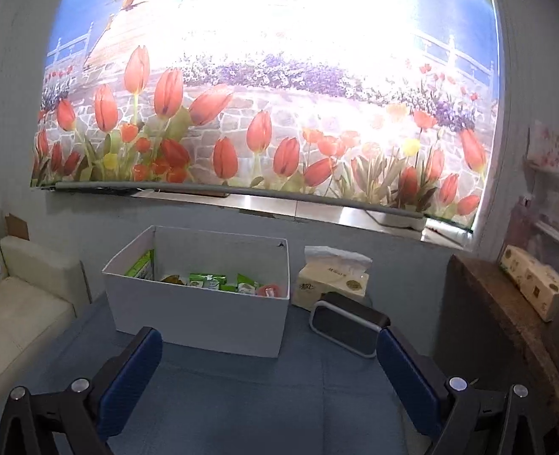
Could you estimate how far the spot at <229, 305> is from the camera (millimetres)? ~332 millimetres.
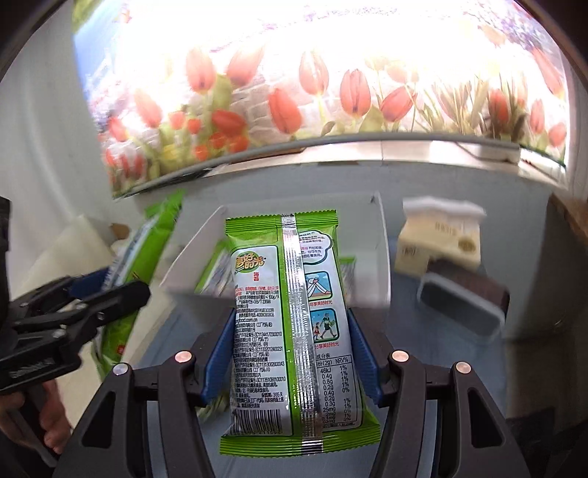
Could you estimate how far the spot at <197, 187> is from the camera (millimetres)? ~620 millimetres.
